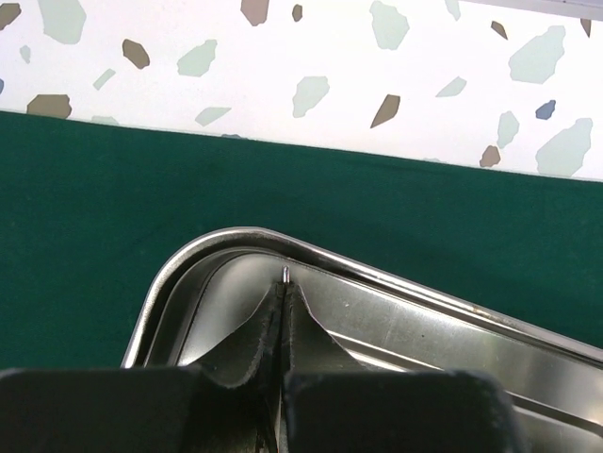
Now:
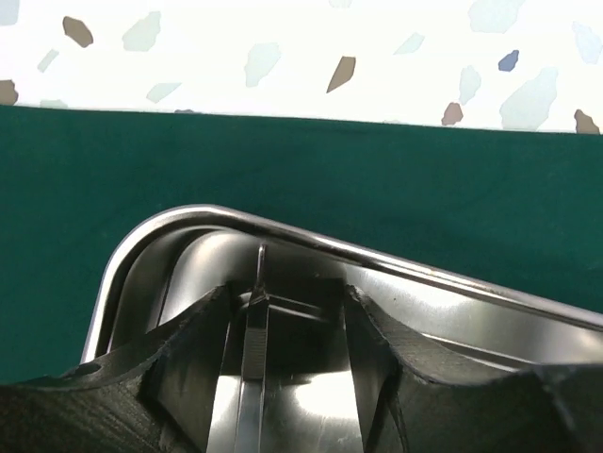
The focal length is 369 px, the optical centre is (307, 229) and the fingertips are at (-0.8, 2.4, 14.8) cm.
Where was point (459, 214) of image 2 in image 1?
[494, 255]
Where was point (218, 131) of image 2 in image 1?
[262, 157]
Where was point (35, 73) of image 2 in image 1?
[90, 90]
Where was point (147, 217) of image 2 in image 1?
[198, 235]
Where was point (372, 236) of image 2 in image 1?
[408, 269]
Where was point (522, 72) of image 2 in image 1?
[558, 121]
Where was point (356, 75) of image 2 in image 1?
[400, 113]
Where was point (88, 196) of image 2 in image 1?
[129, 213]
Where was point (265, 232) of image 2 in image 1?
[307, 260]
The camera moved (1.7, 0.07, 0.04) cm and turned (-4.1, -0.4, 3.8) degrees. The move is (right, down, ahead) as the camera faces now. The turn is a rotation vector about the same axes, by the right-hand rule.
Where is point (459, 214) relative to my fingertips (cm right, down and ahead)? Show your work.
Same point in image 1: (494, 255)
Lens distortion: small
With the camera's turn undone = (494, 255) rotated by (4.1, 0.4, -3.8) degrees = (497, 216)
Parallax in x = 497 - 459 = 38 px
Pixels from centre = 497 - 307 = 190 px
Depth = (focal length * move right - pixels from centre * move ahead) / parallax = (369 * 1.7 - 190 * 0.04) / 38 = (627.3 - 7.6) / 38 = 619.7 / 38 = 16.3 cm
Right of the camera = (x - centre x) * depth / focal length = (459 - 307) * 16.3 / 369 = 6.7 cm
Down from the camera = (y - centre y) * depth / focal length = (214 - 229) * 16.3 / 369 = -0.7 cm
From the fingertips = (right, down, depth) - fingertips = (6.7, -0.7, 16.3) - (-0.8, 2.4, 14.8) = (7.5, -3.1, 1.5) cm
Is that point where the fingertips would close? no
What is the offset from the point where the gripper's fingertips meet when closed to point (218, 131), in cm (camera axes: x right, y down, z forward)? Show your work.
Same point in image 1: (262, 157)
Lens distortion: small
With the camera's turn undone = (262, 157) rotated by (4.1, 0.4, -3.8) degrees = (258, 132)
Parallax in x = 258 - 218 = 40 px
Pixels from centre = 258 - 307 = -49 px
Depth = (focal length * move right - pixels from centre * move ahead) / parallax = (369 * 1.7 - (-49) * 0.04) / 40 = (627.3 - (-1.96)) / 40 = 629.26 / 40 = 15.7 cm
Right of the camera = (x - centre x) * depth / focal length = (218 - 307) * 15.7 / 369 = -3.8 cm
Down from the camera = (y - centre y) * depth / focal length = (131 - 229) * 15.7 / 369 = -4.2 cm
From the fingertips = (right, down, depth) - fingertips = (-3.8, -4.2, 15.7) - (-0.8, 2.4, 14.8) = (-3.0, -6.6, 0.9) cm
Is that point where the fingertips would close? no
